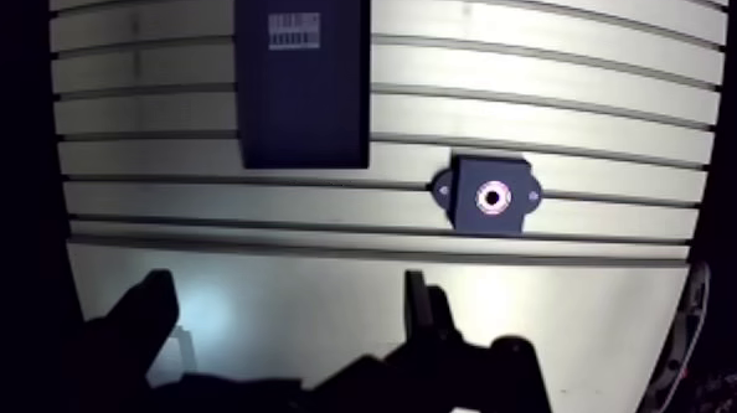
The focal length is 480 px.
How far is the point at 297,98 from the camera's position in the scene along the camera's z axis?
462 millimetres

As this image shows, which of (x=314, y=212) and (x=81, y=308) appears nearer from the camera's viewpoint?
(x=314, y=212)

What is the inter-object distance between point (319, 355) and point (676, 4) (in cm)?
59.2

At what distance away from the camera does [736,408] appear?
1569 millimetres

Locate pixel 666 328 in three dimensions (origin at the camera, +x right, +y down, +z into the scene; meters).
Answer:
(0.402, 0.160, 0.533)

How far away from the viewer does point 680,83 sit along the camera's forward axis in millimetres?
450

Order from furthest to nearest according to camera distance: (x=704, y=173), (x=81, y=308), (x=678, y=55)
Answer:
(x=81, y=308) > (x=704, y=173) > (x=678, y=55)

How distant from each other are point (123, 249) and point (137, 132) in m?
0.142

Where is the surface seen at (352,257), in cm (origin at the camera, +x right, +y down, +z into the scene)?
(-1.7, 5.5, 51.3)

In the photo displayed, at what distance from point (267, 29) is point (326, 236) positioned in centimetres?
22.8

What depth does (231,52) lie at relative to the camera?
453 millimetres

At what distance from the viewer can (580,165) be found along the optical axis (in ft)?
1.585

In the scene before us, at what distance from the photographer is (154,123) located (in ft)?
1.562

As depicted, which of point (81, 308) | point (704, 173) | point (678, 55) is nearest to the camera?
point (678, 55)

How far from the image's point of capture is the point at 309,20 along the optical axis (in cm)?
43.6

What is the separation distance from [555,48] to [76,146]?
546mm

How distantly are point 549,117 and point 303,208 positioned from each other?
27.8cm

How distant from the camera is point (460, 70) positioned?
0.455m

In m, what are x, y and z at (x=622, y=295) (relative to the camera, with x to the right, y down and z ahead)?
(0.314, 0.108, 0.521)

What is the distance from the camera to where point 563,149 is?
483 millimetres

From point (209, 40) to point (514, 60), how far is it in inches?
12.28

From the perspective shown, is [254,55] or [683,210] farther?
[683,210]

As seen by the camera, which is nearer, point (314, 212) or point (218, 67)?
point (218, 67)
